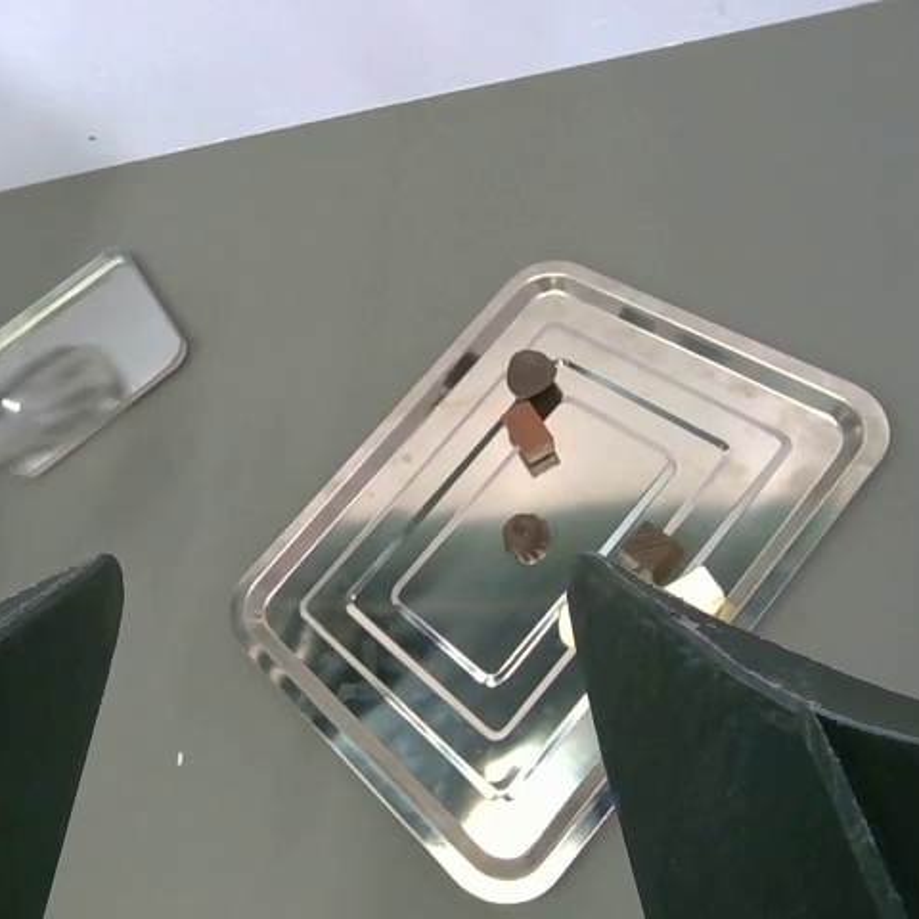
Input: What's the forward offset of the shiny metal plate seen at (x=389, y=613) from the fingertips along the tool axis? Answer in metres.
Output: approximately 0.149 m
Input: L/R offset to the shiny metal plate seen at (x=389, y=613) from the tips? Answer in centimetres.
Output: right 2.2 cm
